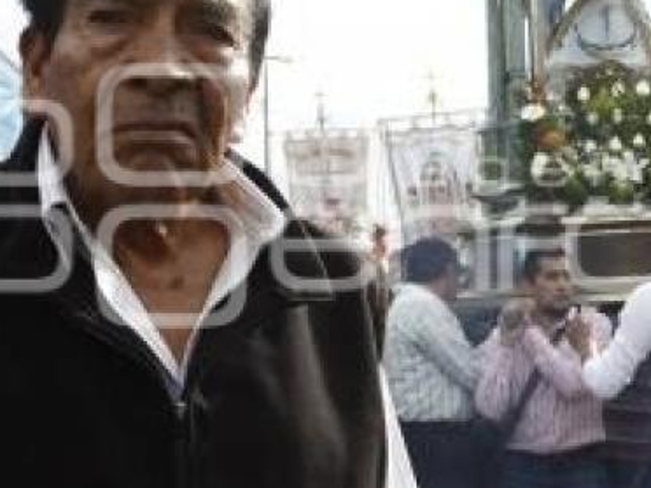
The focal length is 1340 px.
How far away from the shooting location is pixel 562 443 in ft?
19.4

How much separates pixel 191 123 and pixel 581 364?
4.38 metres

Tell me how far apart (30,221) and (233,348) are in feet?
1.06

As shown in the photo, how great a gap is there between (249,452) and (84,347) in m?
0.25

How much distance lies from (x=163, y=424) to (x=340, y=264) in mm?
445

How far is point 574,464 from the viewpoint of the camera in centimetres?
597

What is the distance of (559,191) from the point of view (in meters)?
13.8

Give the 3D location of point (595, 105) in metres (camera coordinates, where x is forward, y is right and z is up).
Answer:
(13.92, 2.84, 1.45)

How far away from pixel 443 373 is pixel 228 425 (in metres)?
4.52

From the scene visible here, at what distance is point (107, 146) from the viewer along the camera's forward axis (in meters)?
1.90

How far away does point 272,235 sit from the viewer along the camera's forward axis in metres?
2.02

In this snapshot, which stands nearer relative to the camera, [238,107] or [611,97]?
[238,107]

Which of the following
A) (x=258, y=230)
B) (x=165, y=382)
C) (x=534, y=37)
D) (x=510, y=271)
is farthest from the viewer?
(x=534, y=37)

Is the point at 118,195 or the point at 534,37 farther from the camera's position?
the point at 534,37

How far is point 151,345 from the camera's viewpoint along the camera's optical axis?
1782 mm

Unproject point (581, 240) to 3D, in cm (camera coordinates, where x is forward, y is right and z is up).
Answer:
(1346, 259, 3)

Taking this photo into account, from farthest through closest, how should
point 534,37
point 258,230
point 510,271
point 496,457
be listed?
point 534,37 > point 510,271 > point 496,457 > point 258,230

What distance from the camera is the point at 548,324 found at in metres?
6.19

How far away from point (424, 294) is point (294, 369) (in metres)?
4.47

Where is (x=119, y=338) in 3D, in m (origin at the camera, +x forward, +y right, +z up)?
(1.74, -0.26, -0.12)

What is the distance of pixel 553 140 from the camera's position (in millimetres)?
13674

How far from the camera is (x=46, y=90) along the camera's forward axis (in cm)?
198

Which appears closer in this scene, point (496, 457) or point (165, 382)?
point (165, 382)
